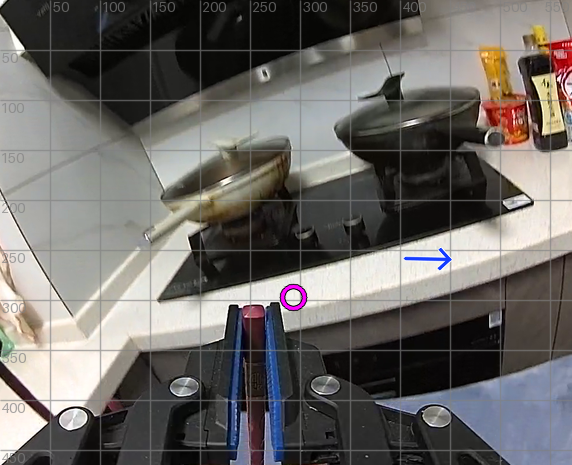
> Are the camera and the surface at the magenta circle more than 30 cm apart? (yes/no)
Yes.
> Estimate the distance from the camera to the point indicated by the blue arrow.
About 50.1 cm.
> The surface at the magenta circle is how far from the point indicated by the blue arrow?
About 25.0 cm.
